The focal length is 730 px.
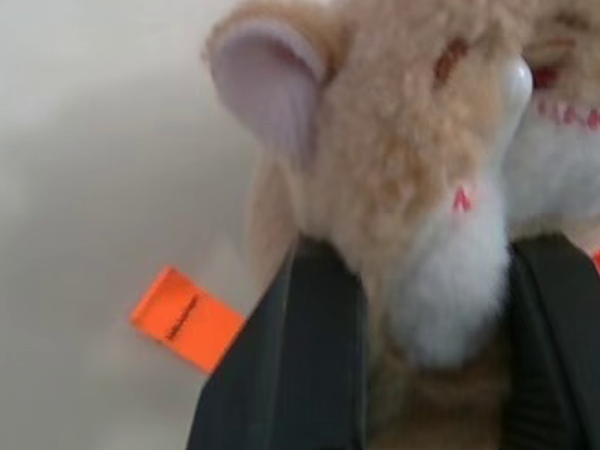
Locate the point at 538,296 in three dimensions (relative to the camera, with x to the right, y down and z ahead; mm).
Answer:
(24, 7, 72)

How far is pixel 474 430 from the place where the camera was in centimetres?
7.9

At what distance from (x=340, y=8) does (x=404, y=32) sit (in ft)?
0.043

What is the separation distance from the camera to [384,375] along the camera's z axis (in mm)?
76

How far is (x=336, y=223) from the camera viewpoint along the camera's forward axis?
7.6cm

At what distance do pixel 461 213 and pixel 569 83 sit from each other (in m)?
0.022

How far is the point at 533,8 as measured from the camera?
0.246ft

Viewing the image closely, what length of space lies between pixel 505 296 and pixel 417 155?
1.8 cm

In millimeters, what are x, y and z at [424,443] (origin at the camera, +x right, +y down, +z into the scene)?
(14, 24, 80)

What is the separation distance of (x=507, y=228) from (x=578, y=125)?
0.014m

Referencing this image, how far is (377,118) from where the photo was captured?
0.073m

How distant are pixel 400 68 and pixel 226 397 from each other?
0.036 meters

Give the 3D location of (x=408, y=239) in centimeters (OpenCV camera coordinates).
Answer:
(1.1, 0.1, 7.2)

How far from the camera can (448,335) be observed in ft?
0.241

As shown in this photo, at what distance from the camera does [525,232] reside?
0.269 feet

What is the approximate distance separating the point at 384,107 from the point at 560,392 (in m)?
0.032

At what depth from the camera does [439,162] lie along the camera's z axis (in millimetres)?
70

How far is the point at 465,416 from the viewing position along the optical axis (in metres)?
0.078
